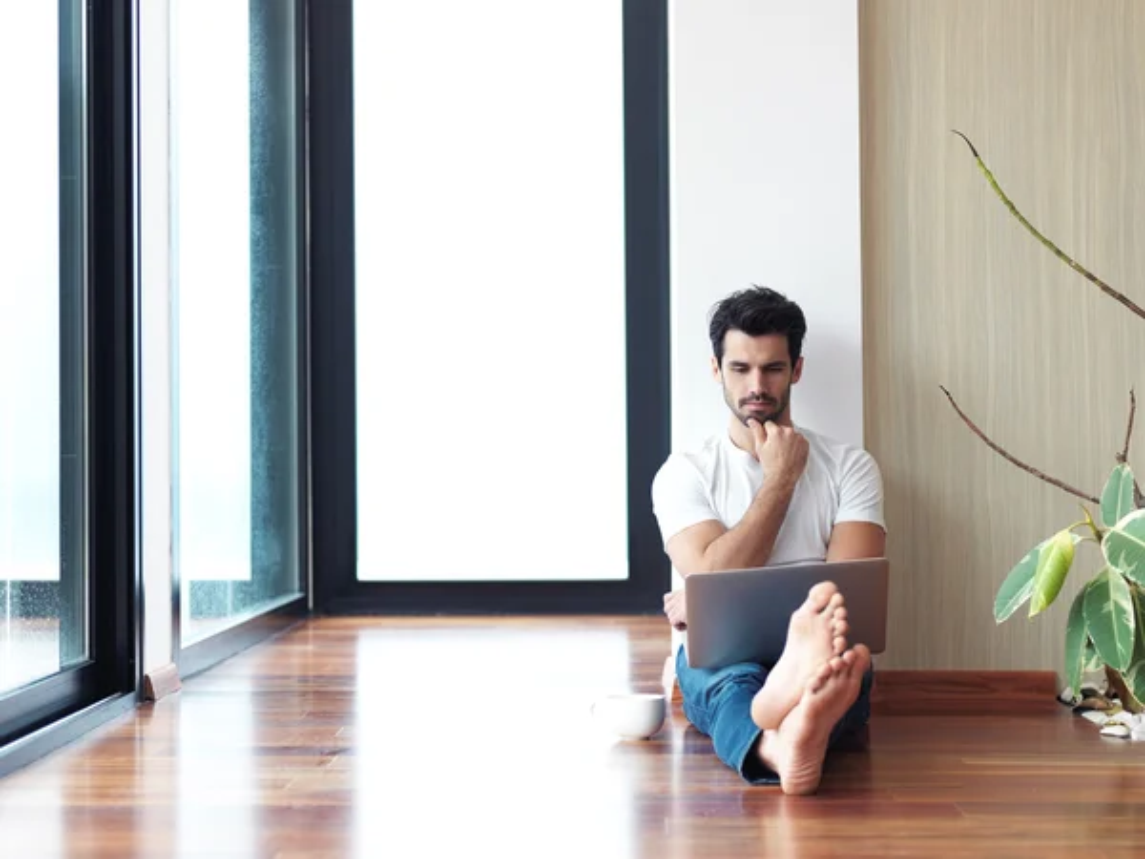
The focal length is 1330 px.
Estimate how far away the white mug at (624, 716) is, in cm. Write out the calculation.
Edges: (592, 715), (666, 715)
Physical size ≈ 14.7 cm
Size in the image = 666 − 592 = 74 px
Depth = focal length × physical size ÷ size in the image = 1330 × 14.7 ÷ 74 = 264.2 cm
